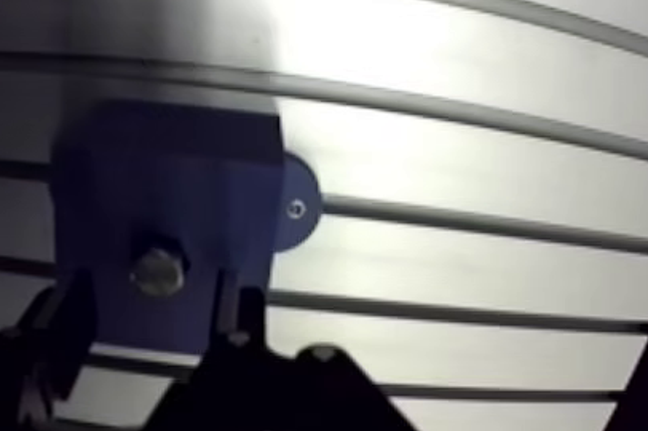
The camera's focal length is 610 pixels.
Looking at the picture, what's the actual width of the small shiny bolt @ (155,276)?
The breadth of the small shiny bolt @ (155,276) is about 17 mm.

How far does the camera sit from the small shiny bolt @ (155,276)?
Along the camera's viewing axis, the small shiny bolt @ (155,276) is 194 mm out.

